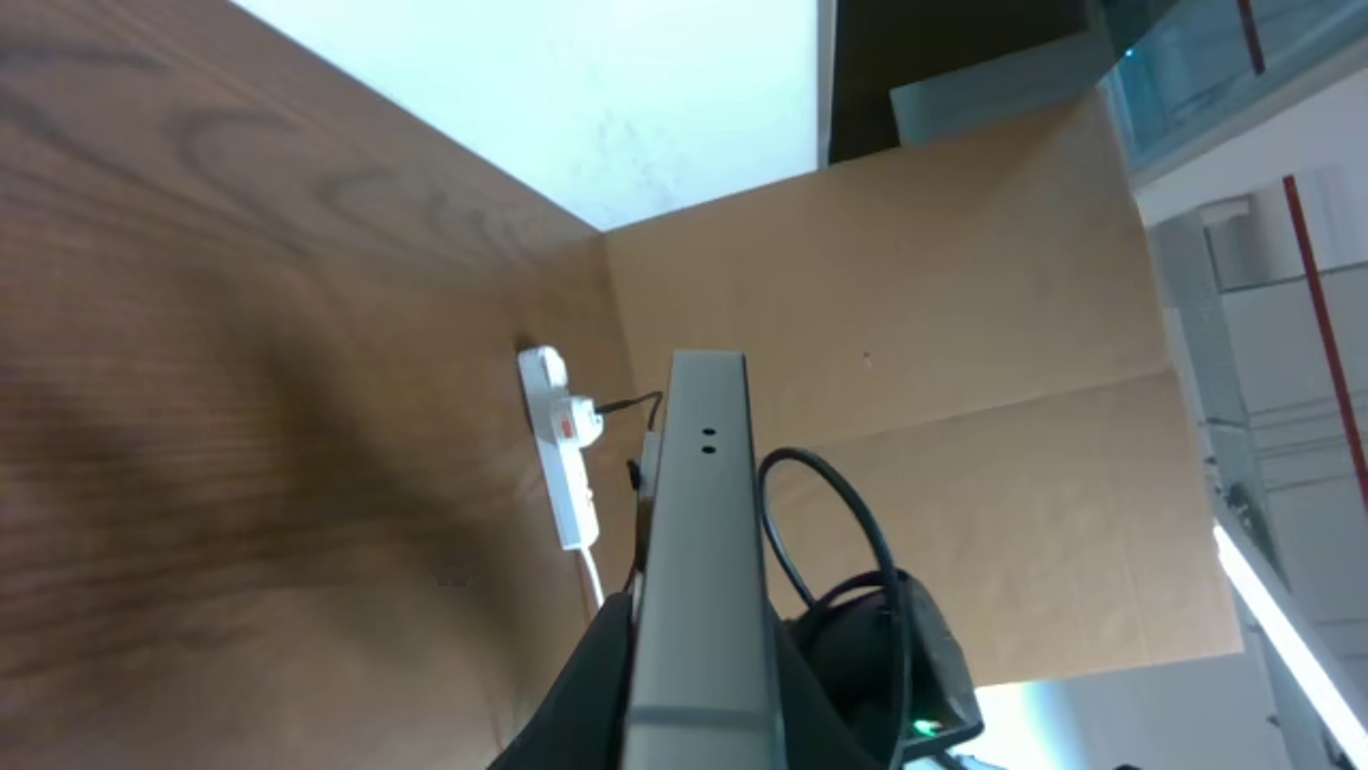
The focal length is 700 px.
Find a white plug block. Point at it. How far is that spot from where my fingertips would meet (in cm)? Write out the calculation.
Where the fingertips would meet: at (682, 631), depth ≈ 9.5 cm
White plug block: at (567, 424), depth ≈ 68.2 cm
Ahead = object depth − fingertip depth = 68.2 − 9.5 = 58.7 cm
Right of the fingertips ≈ -11.9 cm
Down from the fingertips ≈ 0.4 cm
Total distance = √(ahead² + right² + down²) = √(58.7² + (-11.9)² + 0.4²) = 59.9 cm
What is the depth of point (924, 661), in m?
0.247
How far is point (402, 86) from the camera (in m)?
0.558
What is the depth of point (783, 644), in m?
0.078
